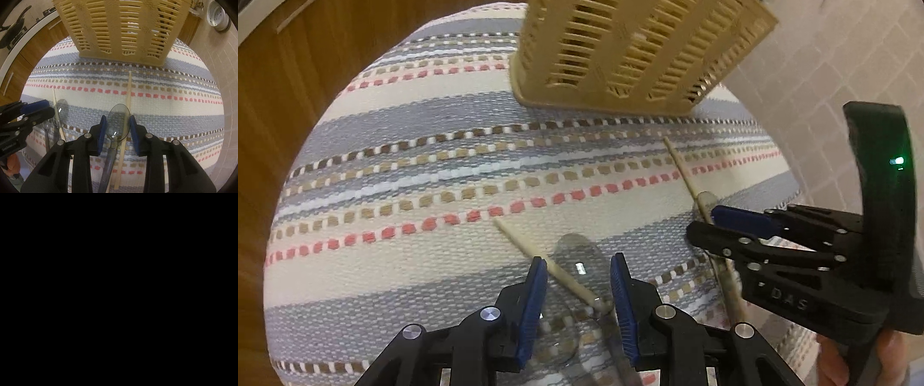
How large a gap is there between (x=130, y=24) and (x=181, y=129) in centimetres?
17.6

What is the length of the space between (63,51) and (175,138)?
1.052 ft

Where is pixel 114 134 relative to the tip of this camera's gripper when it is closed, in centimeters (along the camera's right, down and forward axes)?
(-0.7, 1.8, -0.6)

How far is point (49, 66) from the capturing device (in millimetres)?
181

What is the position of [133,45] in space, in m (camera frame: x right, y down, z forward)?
(0.023, -0.081, 0.126)

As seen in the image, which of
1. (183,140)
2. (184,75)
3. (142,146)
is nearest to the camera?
(142,146)

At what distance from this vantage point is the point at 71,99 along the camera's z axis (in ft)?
0.482

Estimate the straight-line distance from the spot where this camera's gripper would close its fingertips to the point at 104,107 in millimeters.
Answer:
32

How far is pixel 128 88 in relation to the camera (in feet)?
0.487

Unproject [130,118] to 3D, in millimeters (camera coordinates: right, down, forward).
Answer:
(17, 32, 131)

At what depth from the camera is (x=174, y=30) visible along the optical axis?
0.081 m

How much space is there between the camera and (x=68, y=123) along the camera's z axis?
5.22 inches

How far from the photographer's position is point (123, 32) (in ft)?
0.348

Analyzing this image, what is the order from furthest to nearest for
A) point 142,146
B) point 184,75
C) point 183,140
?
point 184,75
point 183,140
point 142,146

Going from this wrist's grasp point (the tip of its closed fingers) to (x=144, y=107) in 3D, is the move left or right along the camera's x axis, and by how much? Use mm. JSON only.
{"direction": "right", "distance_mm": 38}

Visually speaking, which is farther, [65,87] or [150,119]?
[65,87]

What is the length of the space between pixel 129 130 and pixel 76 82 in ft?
0.413

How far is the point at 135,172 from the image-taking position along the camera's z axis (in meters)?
0.102

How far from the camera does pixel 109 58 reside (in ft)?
0.546

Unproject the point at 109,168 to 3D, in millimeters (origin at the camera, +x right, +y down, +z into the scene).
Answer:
(-13, 102, 101)

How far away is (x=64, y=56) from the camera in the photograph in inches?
7.38

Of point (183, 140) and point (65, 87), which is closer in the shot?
point (183, 140)

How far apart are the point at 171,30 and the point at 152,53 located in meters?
0.056

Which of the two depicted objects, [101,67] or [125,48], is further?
[101,67]

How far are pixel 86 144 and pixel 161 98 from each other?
0.127 metres

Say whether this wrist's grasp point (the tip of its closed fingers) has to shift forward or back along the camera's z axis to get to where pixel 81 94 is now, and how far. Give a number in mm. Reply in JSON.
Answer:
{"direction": "forward", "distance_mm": 20}

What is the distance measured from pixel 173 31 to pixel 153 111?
0.123 meters
